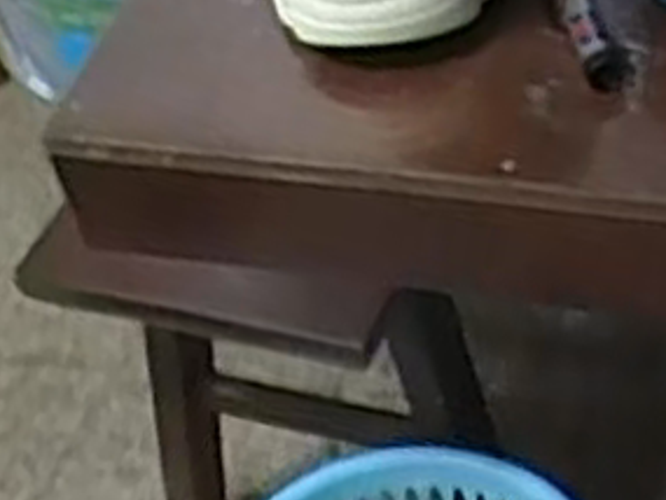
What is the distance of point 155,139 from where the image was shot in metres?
0.622

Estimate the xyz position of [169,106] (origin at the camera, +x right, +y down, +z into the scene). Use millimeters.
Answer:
(-65, -58, 649)

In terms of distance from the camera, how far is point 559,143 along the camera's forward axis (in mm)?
583

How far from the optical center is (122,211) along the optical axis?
0.642m

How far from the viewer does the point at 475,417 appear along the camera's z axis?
1196mm

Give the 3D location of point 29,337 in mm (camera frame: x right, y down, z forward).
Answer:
(-269, 78, 1472)

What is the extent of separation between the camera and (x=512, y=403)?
1.367 meters

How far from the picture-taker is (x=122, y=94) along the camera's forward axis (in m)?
0.643

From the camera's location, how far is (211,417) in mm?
1191

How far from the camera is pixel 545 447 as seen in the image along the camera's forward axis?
1376 mm

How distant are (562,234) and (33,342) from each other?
96.5 centimetres

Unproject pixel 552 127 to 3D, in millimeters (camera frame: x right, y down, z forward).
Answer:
(82, -46, 587)

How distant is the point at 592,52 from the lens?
59.4cm
